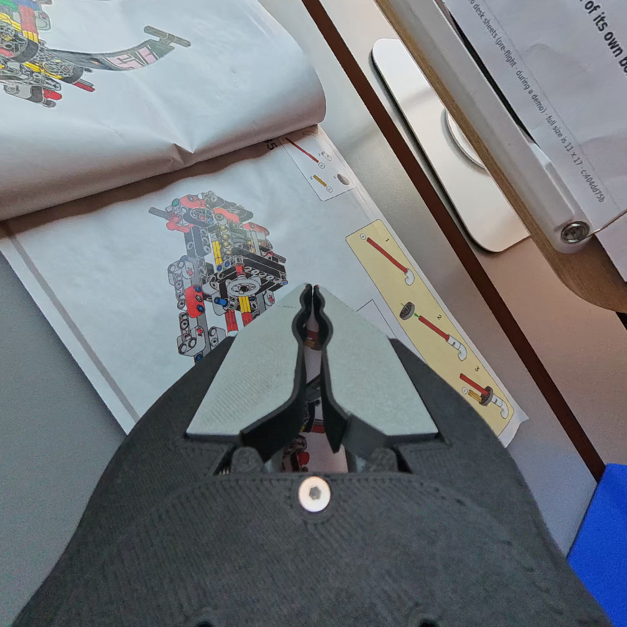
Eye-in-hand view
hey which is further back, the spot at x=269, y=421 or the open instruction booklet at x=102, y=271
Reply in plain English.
The open instruction booklet at x=102, y=271, by depth.
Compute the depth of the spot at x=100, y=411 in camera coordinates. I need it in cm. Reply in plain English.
11.2 centimetres or so.
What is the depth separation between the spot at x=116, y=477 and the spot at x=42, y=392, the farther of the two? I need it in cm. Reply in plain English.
5.1 centimetres more distance.
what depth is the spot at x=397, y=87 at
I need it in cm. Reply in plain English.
The camera is 23.6 centimetres from the spot at x=397, y=87.
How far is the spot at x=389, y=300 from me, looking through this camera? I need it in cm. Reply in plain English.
Estimated at 17.6 centimetres.
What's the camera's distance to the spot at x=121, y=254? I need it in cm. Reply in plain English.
The camera is 12.5 centimetres from the spot at x=121, y=254.
